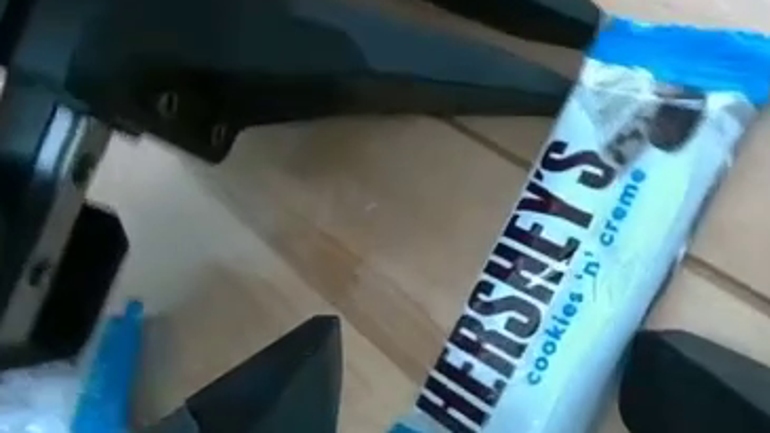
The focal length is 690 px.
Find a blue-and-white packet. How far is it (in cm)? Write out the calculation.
Location: (674, 87)
Opposite edges: (498, 243), (642, 317)
Size in pixels = √((642 − 498)² + (317 − 243)²) = 162 px
Real size ≈ 2.3 cm
Depth = focal length × real size / size in pixels = 690 × 2.3 / 162 = 9.8 cm
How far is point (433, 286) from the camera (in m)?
0.117
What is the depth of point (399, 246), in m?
0.123
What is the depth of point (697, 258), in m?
0.095
